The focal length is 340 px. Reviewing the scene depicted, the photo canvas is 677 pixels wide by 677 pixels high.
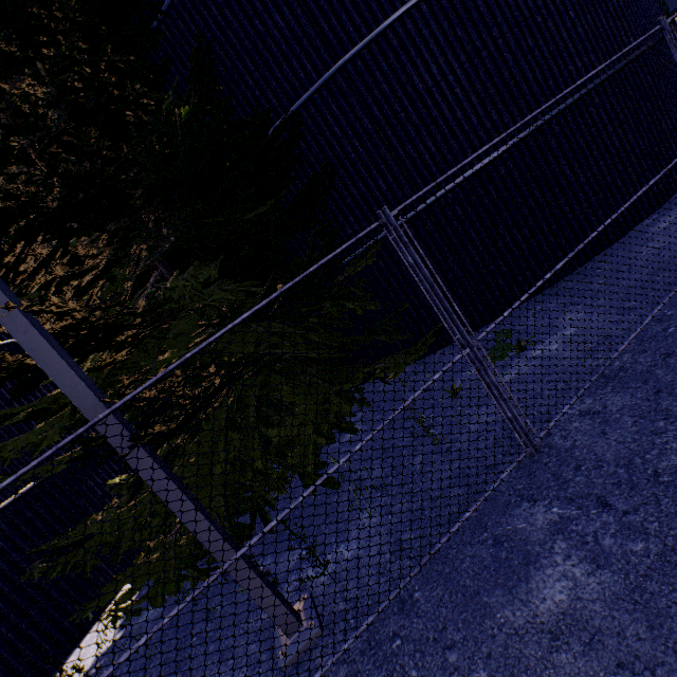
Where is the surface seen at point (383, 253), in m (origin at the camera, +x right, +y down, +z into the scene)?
(1.00, -1.89, 7.52)

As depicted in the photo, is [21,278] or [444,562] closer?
[444,562]

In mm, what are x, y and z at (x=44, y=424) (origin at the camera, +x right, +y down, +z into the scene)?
(-4519, 1327, 5211)

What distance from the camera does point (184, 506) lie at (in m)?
3.30

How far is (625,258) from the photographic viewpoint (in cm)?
635

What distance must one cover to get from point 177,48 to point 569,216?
29.3ft

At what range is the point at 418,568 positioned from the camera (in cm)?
336

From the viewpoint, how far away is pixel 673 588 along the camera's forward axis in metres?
2.26

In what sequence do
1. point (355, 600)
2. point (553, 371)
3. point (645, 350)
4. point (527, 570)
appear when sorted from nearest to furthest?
point (527, 570), point (355, 600), point (645, 350), point (553, 371)

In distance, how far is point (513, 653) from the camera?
246 cm

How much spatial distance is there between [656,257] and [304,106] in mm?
7026

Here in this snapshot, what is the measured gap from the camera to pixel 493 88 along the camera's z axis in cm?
653

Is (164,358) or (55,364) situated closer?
(55,364)

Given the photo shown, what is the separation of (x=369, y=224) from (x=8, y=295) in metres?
6.05

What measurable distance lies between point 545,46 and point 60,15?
811 centimetres

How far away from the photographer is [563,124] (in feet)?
22.1

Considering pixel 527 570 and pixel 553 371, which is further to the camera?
pixel 553 371

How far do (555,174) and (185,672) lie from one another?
10.1 metres

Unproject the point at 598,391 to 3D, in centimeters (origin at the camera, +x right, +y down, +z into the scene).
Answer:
(309, 63, 402)

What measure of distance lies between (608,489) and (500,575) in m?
1.23

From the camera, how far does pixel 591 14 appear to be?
6.75 m

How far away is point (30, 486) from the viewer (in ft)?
23.1

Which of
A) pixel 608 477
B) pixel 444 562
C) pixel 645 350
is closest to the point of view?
pixel 608 477
